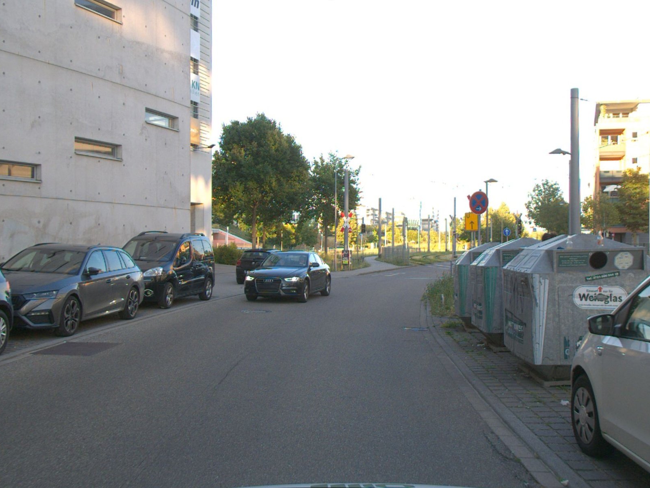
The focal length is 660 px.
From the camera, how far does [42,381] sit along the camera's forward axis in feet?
23.9

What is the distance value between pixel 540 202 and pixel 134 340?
74.0 metres

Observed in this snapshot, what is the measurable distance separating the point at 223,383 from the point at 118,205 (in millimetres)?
17073

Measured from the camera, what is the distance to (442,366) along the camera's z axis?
342 inches

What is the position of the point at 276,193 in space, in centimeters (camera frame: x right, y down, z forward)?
(-374, -368, 5045)

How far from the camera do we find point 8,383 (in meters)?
7.16

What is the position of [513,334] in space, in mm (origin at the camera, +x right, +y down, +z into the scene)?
(2337, 1067, 8139)

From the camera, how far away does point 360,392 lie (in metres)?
6.92

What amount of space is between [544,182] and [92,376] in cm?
7769

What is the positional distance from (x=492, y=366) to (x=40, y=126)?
16.8 metres

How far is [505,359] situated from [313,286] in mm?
11155

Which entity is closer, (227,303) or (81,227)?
(227,303)

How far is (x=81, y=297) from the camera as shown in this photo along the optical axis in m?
11.3

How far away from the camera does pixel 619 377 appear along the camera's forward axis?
169 inches

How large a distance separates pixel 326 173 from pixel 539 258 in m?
55.3

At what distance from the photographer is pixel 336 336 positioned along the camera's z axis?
37.8ft

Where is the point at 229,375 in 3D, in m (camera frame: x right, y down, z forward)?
(-1.10, 1.46, 7.62)

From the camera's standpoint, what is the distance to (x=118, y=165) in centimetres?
2302

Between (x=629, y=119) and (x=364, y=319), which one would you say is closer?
(x=364, y=319)

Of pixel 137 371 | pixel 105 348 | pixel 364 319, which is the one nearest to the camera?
pixel 137 371

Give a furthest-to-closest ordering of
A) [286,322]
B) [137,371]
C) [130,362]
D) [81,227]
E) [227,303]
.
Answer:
[81,227], [227,303], [286,322], [130,362], [137,371]

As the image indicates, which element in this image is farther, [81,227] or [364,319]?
[81,227]

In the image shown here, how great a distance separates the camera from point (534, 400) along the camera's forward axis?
6.34 meters
